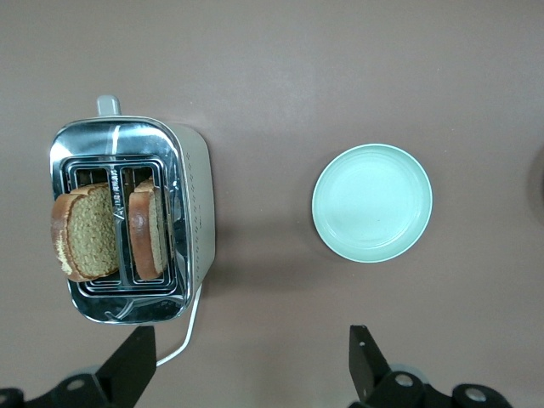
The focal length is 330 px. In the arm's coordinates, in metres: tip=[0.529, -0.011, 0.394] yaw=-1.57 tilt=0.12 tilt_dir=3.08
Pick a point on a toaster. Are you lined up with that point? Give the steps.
Toaster: at (121, 150)
Spot straight below the gripper: (270, 195)
Offset right in the picture: about -0.159 m
Offset up in the picture: about 0.085 m
Picture right, in the arm's axes = (cos(yaw), sin(yaw)) = (cos(-1.57), sin(-1.57)) = (0.001, -1.000)
Picture up, in the arm's axes = (-sin(yaw), cos(yaw)) = (1.000, 0.001)
Move = offset right * picture right + offset up * picture up = -0.159 * (0.001, -1.000) + 0.085 * (1.000, 0.001) = (0.085, 0.159) m
Goal = tip + move = (0.529, -0.011) + (0.085, 0.159) = (0.614, 0.148) m
Distance to move = sqrt(0.085^2 + 0.159^2) = 0.180 m
Lined up (within 0.02 m)? 0.180 >= 0.02, so no
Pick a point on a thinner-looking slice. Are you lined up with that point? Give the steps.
Thinner-looking slice: at (82, 216)
Spot straight below the gripper: (270, 195)
Offset right in the picture: about -0.199 m
Offset up in the picture: about 0.017 m (measured parallel to the ground, though from here the point appears below the landing spot)
Picture right, in the arm's axes = (cos(yaw), sin(yaw)) = (cos(-1.57), sin(-1.57)) = (0.001, -1.000)
Picture up, in the arm's axes = (-sin(yaw), cos(yaw)) = (1.000, 0.001)
Move = offset right * picture right + offset up * picture up = -0.199 * (0.001, -1.000) + 0.017 * (1.000, 0.001) = (0.017, 0.199) m
Goal = tip + move = (0.529, -0.011) + (0.017, 0.199) = (0.546, 0.188) m
Distance to move = sqrt(0.017^2 + 0.199^2) = 0.200 m
Lined up (within 0.02 m)? 0.200 >= 0.02, so no
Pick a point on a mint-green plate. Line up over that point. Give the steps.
Mint-green plate: at (372, 193)
Spot straight below the gripper: (270, 195)
Offset right in the picture: about 0.172 m
Offset up in the picture: about 0.002 m
Picture right, in the arm's axes = (cos(yaw), sin(yaw)) = (cos(-1.57), sin(-1.57)) = (0.001, -1.000)
Picture up, in the arm's axes = (-sin(yaw), cos(yaw)) = (1.000, 0.001)
Move = offset right * picture right + offset up * picture up = 0.172 * (0.001, -1.000) + 0.002 * (1.000, 0.001) = (0.002, -0.172) m
Goal = tip + move = (0.529, -0.011) + (0.002, -0.172) = (0.531, -0.183) m
Distance to move = sqrt(0.002^2 + (-0.172)^2) = 0.172 m
Lined up already (within 0.02 m)? 0.172 >= 0.02, so no
